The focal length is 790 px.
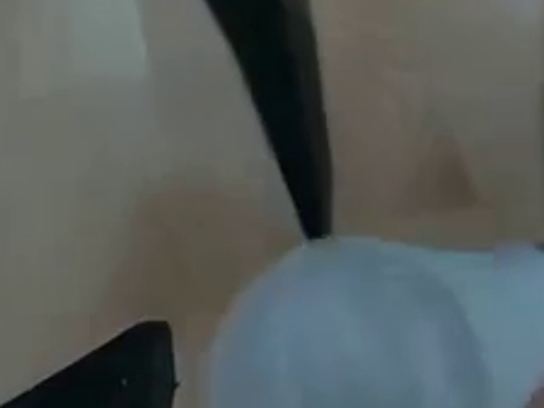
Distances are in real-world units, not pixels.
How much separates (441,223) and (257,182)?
0.175 feet

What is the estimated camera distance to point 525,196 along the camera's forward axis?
22.1 centimetres

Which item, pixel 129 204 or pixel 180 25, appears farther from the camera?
pixel 180 25

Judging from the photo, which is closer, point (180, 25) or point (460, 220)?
point (460, 220)

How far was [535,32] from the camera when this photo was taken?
0.261 metres

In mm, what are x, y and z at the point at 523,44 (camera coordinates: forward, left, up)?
(258, -84, 53)

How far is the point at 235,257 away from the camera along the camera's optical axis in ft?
0.695

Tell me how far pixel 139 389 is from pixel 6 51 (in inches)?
7.97

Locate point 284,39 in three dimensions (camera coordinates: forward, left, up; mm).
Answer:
(161, -3, 34)

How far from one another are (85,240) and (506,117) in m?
0.130

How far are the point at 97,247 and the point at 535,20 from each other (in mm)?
164

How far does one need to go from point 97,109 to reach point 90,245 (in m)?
0.051

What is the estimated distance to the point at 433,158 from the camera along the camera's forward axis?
0.230 meters

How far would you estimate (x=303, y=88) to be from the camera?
166 mm

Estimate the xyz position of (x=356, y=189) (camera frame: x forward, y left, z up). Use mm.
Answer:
(224, -24, 4)

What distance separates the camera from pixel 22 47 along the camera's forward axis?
0.264 m

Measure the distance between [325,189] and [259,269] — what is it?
43 mm

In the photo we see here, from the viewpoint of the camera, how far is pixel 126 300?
8.08 inches

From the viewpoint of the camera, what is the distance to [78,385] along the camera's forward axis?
8.4 centimetres

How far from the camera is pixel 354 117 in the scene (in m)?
0.241
